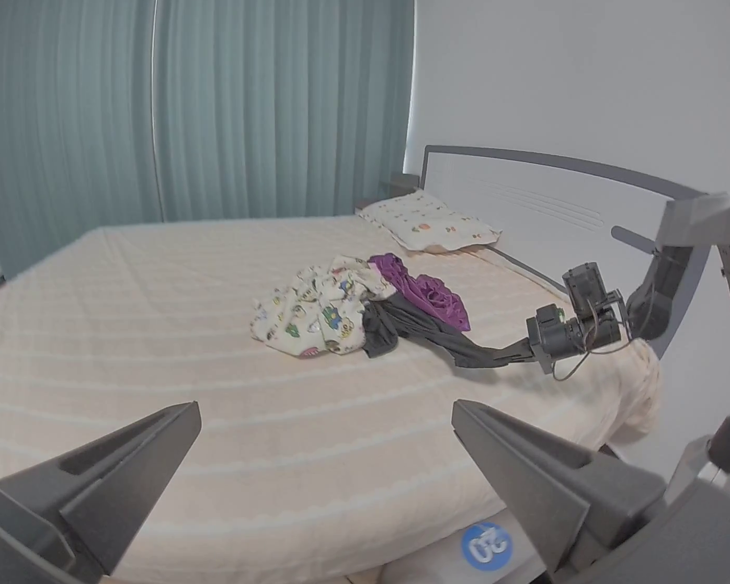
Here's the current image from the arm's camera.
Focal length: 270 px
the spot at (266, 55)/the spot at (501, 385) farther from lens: spot at (266, 55)
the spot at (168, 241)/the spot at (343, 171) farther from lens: spot at (343, 171)
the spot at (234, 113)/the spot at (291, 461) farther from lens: spot at (234, 113)
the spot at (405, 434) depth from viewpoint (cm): 38.4
